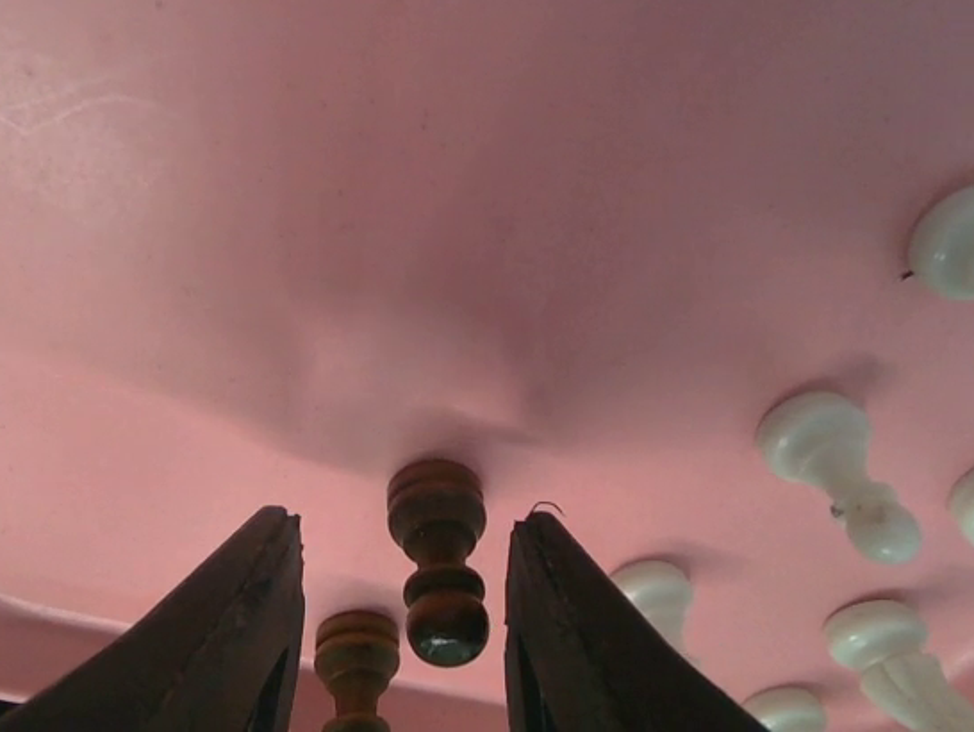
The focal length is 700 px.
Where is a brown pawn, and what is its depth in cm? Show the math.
Location: (434, 495)
Edge pixels: (435, 459), (441, 666)
Size in pixels = √((441 − 435)² + (666 − 459)²) = 207 px
Physical size ≈ 2.9 cm
Depth = focal length × physical size ÷ size in pixels = 700 × 2.9 ÷ 207 = 9.8 cm
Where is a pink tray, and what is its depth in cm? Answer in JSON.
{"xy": [248, 179], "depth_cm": 8.2}
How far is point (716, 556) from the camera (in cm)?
12.5
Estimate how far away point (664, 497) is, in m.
0.12
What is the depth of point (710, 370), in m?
0.10
